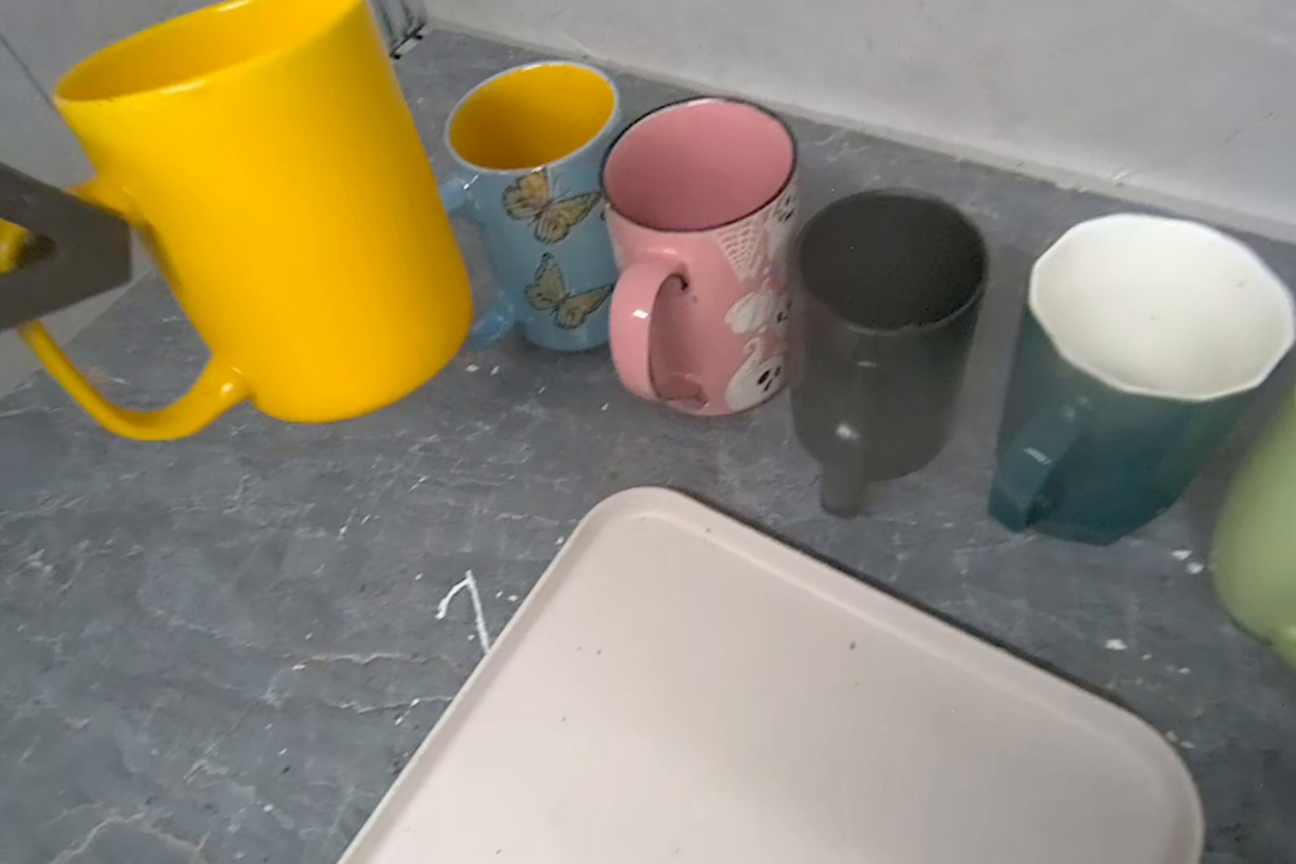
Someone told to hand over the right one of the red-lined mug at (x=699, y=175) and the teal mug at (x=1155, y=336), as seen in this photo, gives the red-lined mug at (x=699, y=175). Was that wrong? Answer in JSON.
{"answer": "yes"}
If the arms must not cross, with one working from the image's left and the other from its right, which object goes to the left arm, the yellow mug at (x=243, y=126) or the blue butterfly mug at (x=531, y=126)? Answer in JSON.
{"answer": "the yellow mug"}
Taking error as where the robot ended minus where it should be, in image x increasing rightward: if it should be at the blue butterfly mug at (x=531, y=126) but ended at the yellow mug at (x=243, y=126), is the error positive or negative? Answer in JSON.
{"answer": "negative"}
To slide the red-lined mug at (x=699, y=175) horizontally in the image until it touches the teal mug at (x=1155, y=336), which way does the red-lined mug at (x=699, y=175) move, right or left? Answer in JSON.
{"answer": "right"}
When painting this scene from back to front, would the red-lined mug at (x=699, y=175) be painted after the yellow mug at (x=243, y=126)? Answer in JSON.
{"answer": "no"}
